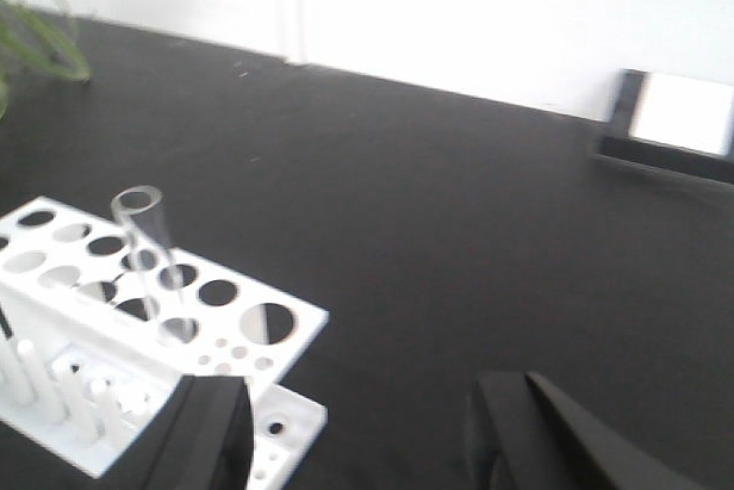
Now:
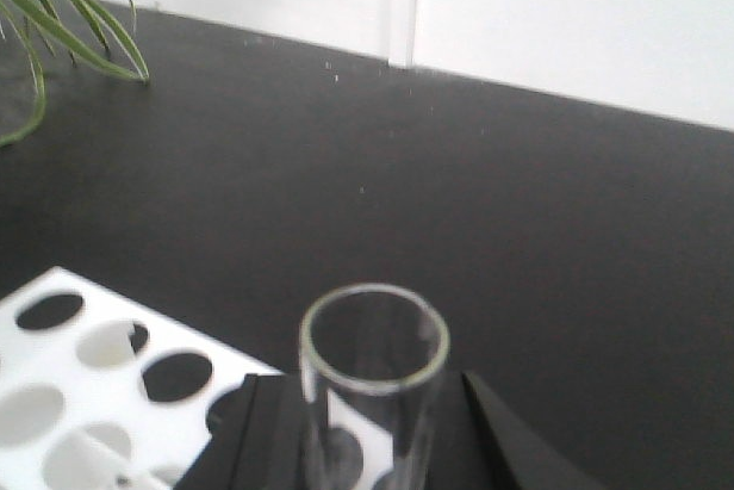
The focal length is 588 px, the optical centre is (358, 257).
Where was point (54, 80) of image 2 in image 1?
[9, 82]
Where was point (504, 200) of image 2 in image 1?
[356, 162]
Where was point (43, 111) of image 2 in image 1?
[4, 107]
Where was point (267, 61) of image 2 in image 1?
[188, 61]
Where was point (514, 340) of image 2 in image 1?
[340, 247]
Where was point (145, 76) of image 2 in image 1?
[85, 77]
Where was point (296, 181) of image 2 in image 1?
[204, 154]
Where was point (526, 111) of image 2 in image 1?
[388, 98]
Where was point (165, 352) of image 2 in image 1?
[101, 236]
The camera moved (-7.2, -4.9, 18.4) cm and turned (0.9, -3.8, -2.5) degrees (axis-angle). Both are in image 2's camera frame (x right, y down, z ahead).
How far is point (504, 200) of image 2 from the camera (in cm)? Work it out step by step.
In image 1: (356, 162)
Lens distortion: small
Without the rotation = (356, 162) rotated by (-0.9, 3.8, 2.5) degrees = (399, 172)
Shift in x = 399 - 504 = -105 px
Pixels from centre = 399 - 358 = 41 px
Depth = (focal length × move right - pixels from centre × move ahead) / shift = (588 × (-7.2) - 41 × 18.4) / (-105) = (-4233.6 - 754.4) / (-105) = -4988 / (-105) = 47.5 cm
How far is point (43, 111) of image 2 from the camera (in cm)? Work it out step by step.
In image 1: (4, 107)
Lens distortion: small
Without the rotation = (4, 107) rotated by (-0.9, 3.8, 2.5) degrees = (63, 108)
Shift in x = 63 - 43 = 20 px
Pixels from centre = 63 - 358 = -295 px
Depth = (focal length × move right - pixels from centre × move ahead) / shift = (588 × (-7.2) - (-295) × 18.4) / 20 = (-4233.6 - (-5428)) / 20 = 1194.4 / 20 = 59.7 cm
